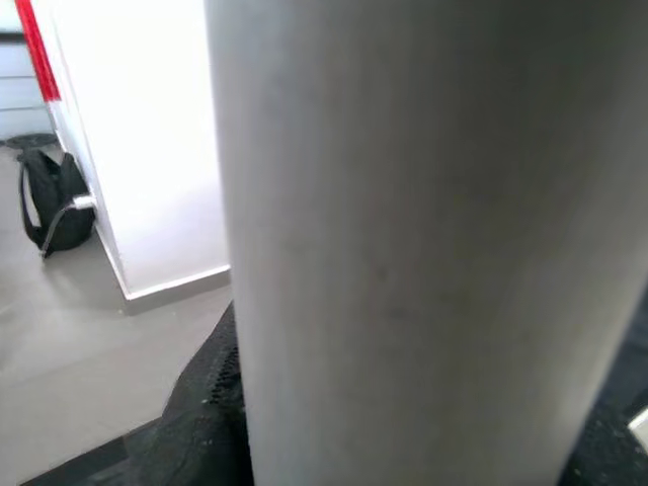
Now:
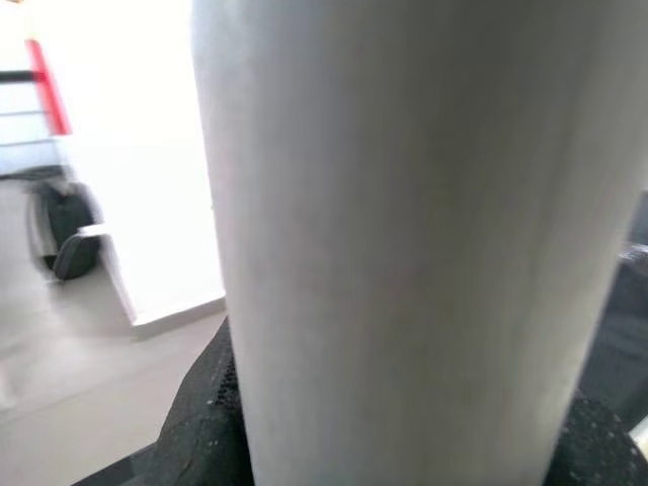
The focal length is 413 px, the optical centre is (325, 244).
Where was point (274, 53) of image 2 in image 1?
out of view
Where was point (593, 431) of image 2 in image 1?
on the gripper
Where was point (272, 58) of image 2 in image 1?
out of view
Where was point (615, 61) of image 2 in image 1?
out of view
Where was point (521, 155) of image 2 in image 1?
out of view
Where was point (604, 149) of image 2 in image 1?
out of view
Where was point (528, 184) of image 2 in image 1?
out of view
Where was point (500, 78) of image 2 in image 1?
out of view
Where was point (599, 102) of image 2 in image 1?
out of view
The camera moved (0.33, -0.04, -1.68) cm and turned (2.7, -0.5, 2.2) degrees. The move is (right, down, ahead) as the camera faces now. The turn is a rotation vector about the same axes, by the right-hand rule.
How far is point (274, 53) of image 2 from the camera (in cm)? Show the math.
In image 1: out of view, so can't triangulate
Depth ≈ 4.0 cm
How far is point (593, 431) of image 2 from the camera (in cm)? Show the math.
In image 1: it moves with the camera, so can't triangulate
Depth ≈ 6.6 cm
